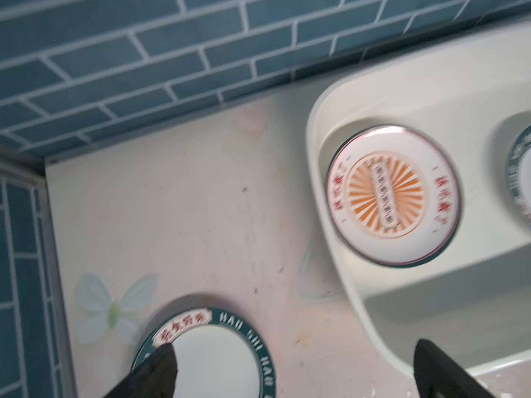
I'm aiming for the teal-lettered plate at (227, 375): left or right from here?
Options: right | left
left
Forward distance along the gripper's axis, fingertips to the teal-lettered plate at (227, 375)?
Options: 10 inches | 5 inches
5 inches
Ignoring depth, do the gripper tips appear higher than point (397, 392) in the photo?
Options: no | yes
yes
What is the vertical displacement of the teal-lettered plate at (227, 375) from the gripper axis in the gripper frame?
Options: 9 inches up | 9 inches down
9 inches down
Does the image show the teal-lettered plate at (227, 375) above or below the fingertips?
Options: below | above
below
